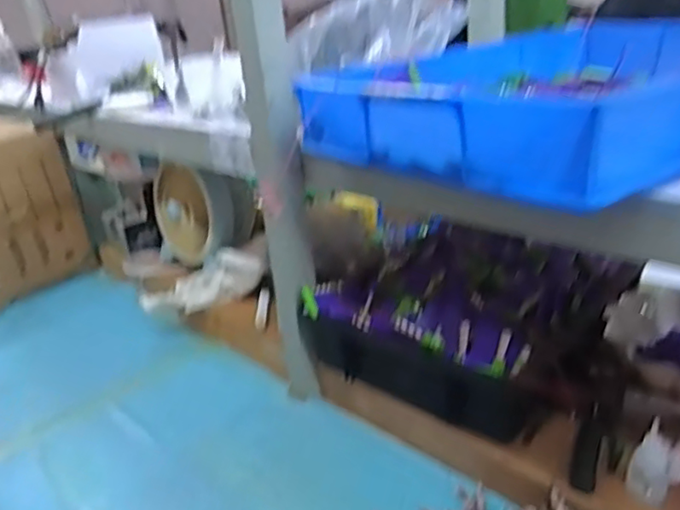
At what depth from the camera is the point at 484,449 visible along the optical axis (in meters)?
0.662

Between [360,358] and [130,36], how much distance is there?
0.953m

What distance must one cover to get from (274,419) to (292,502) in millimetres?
158

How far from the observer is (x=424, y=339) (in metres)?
0.691

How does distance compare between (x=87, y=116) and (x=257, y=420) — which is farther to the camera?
(x=87, y=116)

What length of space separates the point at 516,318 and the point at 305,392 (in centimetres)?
31.2

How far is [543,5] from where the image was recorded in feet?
3.649

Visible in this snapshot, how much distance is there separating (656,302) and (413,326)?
349mm

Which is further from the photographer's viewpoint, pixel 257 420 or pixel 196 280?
pixel 196 280

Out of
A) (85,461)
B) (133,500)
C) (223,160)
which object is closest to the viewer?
(133,500)

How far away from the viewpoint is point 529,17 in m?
1.121

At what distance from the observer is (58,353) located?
106.6cm

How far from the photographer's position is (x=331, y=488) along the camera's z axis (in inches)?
27.51

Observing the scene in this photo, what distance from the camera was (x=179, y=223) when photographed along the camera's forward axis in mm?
1120

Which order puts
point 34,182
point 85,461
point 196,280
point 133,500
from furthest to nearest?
point 34,182, point 196,280, point 85,461, point 133,500

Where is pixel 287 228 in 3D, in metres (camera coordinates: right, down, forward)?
(-0.067, -0.033, 0.763)

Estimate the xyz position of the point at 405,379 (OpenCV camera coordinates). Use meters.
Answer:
(0.077, 0.149, 0.727)

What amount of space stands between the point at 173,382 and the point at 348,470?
34.8 centimetres

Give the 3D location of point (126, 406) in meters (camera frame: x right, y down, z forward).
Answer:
(-0.316, 0.225, 0.897)

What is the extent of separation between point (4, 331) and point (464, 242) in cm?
89.0

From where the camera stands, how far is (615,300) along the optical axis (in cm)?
80.8

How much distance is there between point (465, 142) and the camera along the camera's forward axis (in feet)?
1.599

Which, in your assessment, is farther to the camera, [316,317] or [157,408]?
[157,408]
